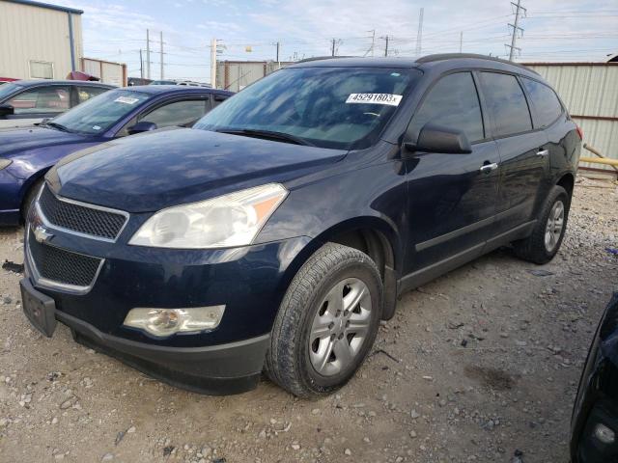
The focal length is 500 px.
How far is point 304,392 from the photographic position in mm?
2346

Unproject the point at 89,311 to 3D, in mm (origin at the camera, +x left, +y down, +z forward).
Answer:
(915, 332, 2076)

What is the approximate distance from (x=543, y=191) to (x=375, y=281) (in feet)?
7.97

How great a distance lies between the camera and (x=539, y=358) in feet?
9.83

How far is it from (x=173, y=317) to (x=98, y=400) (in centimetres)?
82

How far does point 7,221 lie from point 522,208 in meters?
4.50

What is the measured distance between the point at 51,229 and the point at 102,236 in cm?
36

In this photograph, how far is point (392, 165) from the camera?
2.65m

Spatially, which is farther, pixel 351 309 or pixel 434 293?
pixel 434 293

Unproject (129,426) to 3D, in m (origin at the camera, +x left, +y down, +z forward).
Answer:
(0.81, 0.89, 2.27)

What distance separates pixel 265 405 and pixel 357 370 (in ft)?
1.82

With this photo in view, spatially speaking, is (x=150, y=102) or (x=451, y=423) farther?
(x=150, y=102)

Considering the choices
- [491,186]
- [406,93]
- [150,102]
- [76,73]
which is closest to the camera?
[406,93]

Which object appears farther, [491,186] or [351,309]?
[491,186]

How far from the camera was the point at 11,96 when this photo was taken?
640 centimetres

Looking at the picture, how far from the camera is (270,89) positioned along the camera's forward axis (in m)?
3.48

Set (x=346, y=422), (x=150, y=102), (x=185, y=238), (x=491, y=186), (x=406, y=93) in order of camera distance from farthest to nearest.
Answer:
1. (x=150, y=102)
2. (x=491, y=186)
3. (x=406, y=93)
4. (x=346, y=422)
5. (x=185, y=238)

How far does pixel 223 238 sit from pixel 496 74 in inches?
109

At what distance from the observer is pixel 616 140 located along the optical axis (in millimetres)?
12703

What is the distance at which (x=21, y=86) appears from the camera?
6570mm

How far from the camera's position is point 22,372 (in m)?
2.62

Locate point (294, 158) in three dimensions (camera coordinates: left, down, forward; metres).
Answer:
(0.07, -0.36, 2.44)

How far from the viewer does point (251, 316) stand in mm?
2049
